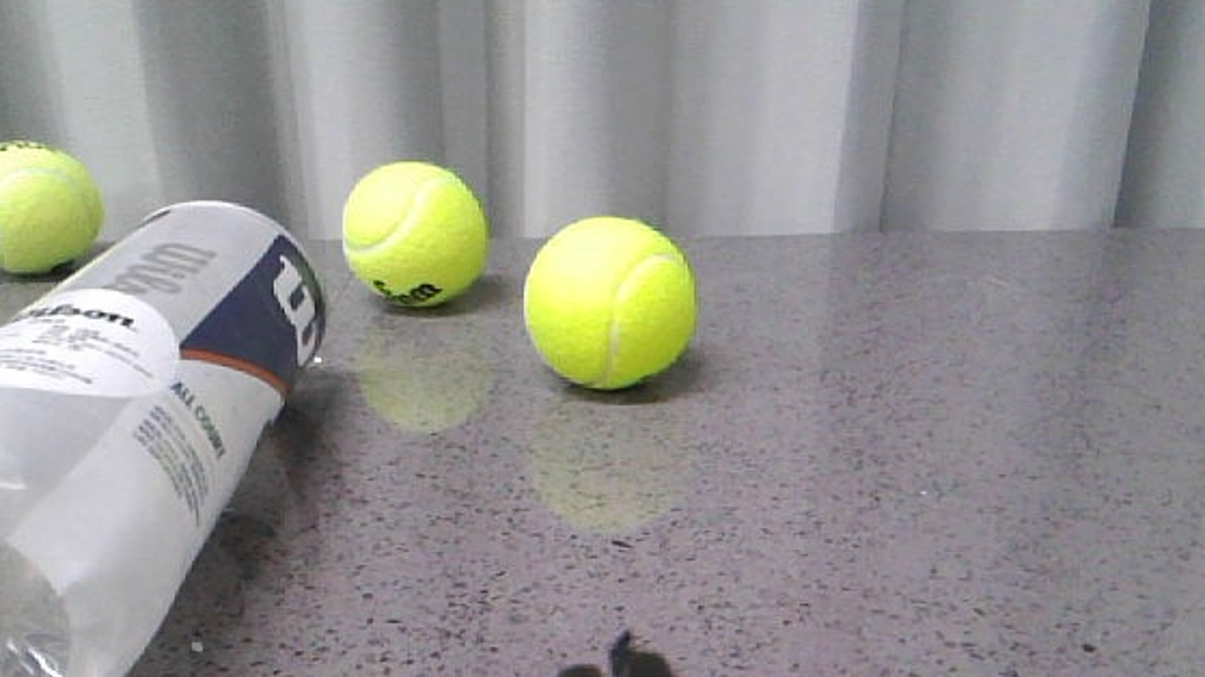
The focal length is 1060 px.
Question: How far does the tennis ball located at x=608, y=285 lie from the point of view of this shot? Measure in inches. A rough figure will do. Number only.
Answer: 16

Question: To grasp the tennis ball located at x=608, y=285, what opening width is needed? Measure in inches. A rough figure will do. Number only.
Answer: 3

